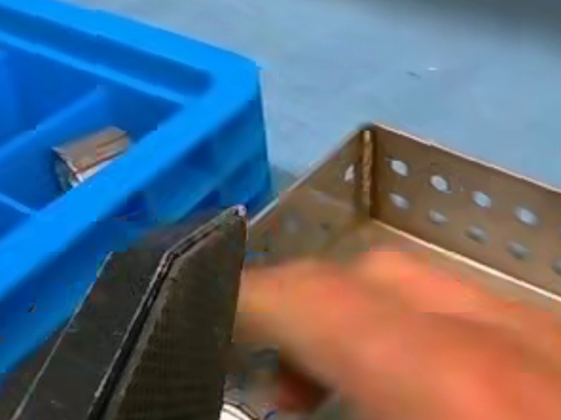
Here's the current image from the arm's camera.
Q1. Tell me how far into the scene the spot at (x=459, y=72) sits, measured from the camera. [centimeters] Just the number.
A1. 32.6

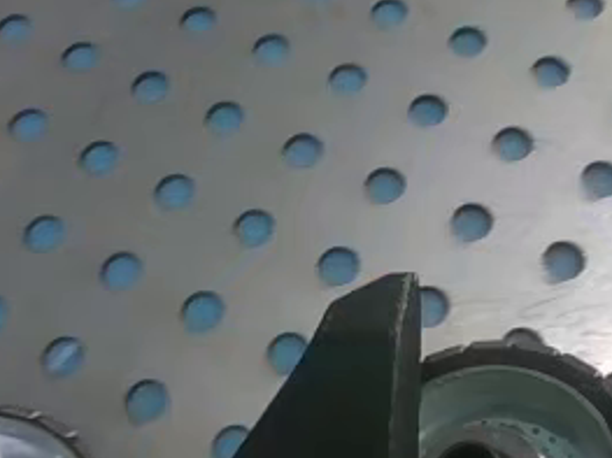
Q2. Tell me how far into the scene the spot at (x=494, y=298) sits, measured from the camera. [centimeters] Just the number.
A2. 13.1

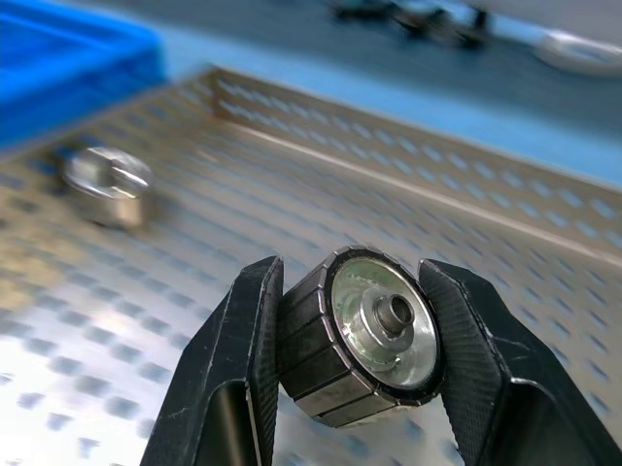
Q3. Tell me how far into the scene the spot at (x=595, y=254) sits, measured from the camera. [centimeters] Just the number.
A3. 20.0

